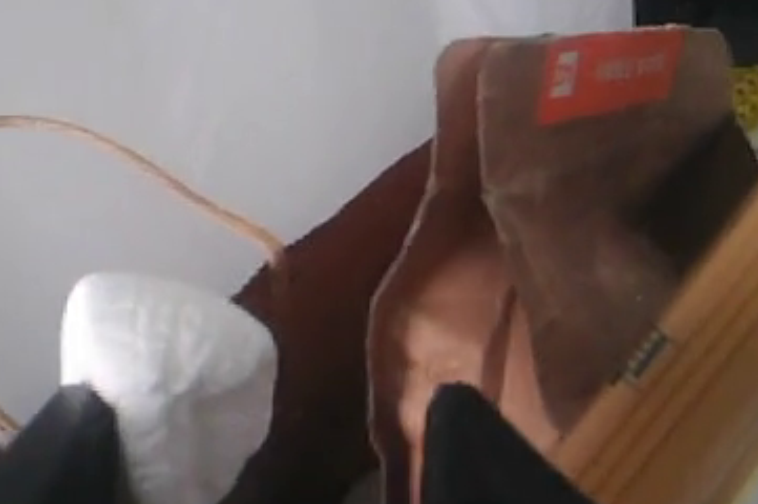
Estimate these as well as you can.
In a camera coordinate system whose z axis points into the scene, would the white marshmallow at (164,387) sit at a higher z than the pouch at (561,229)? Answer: No.
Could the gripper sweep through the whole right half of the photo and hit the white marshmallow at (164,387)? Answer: No.
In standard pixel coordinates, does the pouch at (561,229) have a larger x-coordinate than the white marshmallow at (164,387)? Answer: Yes.
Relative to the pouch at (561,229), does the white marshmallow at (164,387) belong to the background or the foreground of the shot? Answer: The foreground.
